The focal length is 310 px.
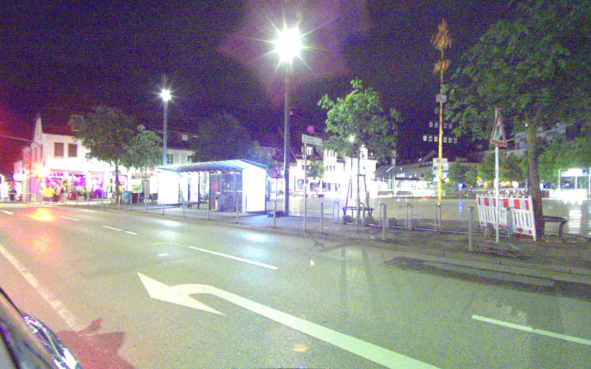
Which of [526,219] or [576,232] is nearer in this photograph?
[526,219]

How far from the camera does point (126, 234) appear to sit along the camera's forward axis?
30.6 feet

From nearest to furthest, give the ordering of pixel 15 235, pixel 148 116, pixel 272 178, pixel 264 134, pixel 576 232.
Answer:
pixel 576 232 < pixel 15 235 < pixel 272 178 < pixel 148 116 < pixel 264 134

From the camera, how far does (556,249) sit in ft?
21.7

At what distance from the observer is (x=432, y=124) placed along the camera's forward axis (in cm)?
2282

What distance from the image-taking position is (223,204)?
1708 centimetres

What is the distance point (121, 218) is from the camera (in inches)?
582

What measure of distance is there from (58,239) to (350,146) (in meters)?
9.75

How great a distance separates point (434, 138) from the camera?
22.9m

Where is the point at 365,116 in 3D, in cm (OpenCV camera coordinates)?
(300, -264, 1241)

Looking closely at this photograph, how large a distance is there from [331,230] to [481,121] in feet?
17.4

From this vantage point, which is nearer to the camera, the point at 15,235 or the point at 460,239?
the point at 460,239

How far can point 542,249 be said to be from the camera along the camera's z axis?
6.57 meters

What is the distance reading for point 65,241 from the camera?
8316 mm

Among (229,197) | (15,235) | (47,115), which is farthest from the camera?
(47,115)

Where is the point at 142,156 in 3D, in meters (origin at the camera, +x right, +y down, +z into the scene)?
(-12.15, -2.19, 25.10)

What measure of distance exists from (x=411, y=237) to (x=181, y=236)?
6.58 meters

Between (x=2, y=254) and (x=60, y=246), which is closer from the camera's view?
(x=2, y=254)

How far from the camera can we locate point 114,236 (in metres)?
9.02

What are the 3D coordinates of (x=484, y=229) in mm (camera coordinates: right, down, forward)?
(5918, 1360, 9380)

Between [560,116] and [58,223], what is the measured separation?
17814 millimetres

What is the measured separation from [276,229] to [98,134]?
21344 millimetres

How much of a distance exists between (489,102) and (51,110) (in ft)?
138
